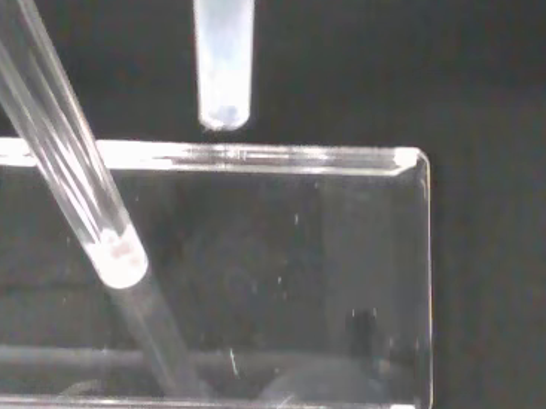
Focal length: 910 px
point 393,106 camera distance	331 millimetres
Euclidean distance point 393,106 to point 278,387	114 millimetres
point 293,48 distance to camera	349 millimetres
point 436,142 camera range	321 millimetres
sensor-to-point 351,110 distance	331 millimetres
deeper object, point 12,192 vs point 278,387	point 12,192
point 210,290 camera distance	297 millimetres
